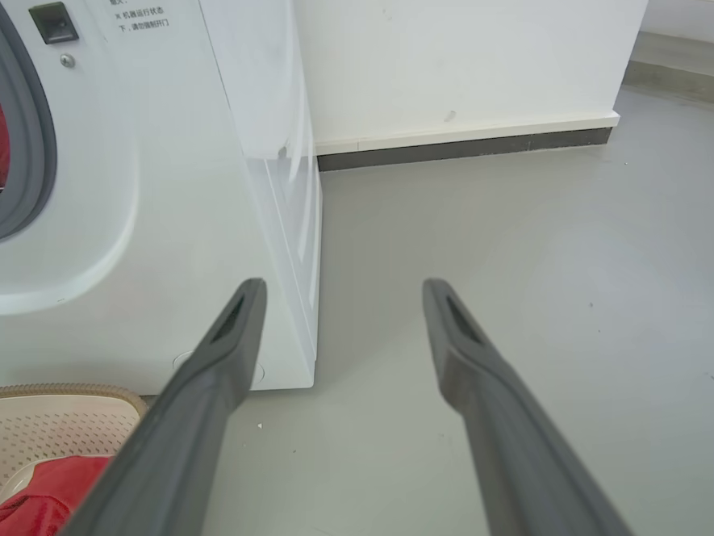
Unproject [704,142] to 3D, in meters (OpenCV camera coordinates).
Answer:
(0.812, -0.293, 0.928)

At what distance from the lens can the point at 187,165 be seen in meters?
0.288

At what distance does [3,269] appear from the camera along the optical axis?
14.97 inches

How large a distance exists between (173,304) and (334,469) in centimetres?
28.6

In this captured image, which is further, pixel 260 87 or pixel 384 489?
pixel 384 489

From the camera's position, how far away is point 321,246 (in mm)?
793

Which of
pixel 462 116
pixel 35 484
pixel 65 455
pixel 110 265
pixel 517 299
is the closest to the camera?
pixel 110 265

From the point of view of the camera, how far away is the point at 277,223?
0.382 meters

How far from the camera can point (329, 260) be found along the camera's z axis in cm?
76.4

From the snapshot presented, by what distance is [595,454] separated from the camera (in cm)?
48.4

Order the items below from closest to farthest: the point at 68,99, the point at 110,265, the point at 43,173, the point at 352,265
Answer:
the point at 68,99, the point at 43,173, the point at 110,265, the point at 352,265

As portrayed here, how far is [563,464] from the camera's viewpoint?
0.063 m

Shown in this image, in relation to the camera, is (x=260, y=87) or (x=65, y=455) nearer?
(x=260, y=87)

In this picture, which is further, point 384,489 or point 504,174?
point 504,174

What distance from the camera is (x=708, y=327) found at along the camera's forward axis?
59.6cm

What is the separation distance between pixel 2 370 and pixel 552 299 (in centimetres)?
80.7

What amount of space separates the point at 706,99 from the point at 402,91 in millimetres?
881

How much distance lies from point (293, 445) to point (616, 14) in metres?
0.963

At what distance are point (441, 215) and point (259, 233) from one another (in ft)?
1.837

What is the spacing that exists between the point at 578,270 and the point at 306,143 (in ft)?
1.701

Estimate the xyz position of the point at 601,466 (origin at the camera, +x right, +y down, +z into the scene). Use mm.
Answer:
(291, 237, 475)

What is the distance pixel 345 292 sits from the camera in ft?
2.304

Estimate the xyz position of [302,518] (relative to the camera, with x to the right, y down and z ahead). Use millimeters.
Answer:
(-65, 295, 459)
